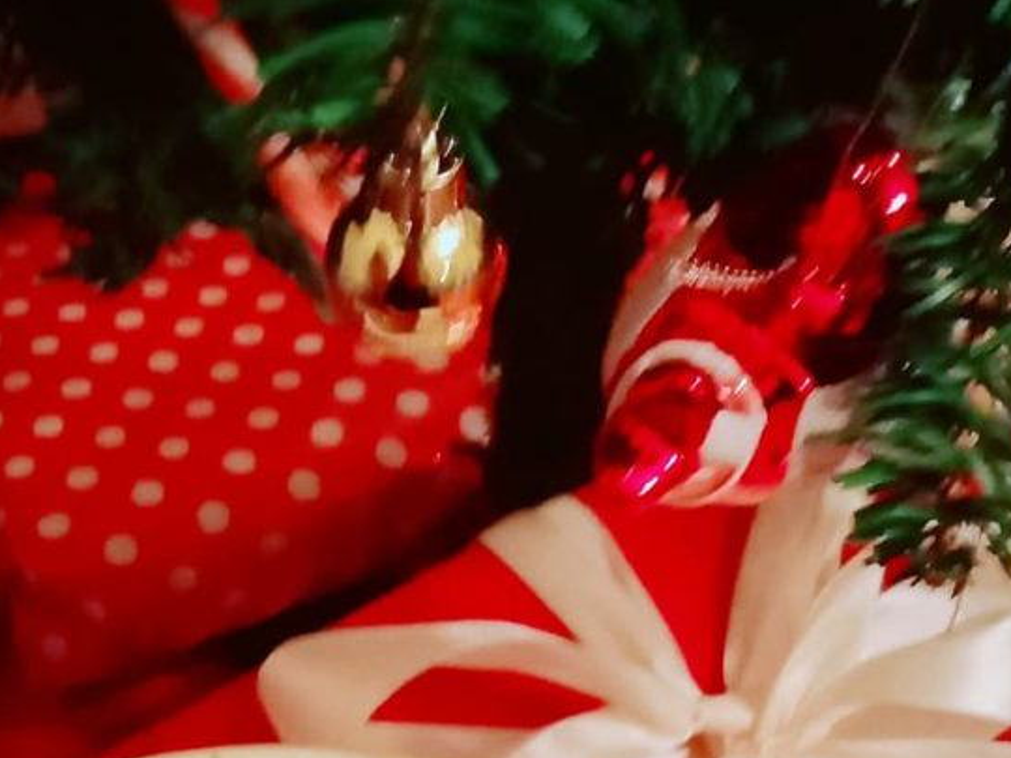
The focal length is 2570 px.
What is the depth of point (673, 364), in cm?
51.1
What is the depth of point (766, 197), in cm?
51.7
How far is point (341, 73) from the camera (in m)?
0.405
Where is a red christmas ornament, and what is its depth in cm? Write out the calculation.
Location: (744, 334)
Edge pixels: (616, 491), (886, 150)
Size in pixels = √((886 − 616)² + (491 − 150)²) = 435 px
Real size ≈ 8.7 cm
Depth = focal length × real size ÷ size in pixels = 2570 × 8.7 ÷ 435 = 51.4 cm
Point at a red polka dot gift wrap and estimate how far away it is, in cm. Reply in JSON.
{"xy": [169, 438], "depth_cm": 66.7}
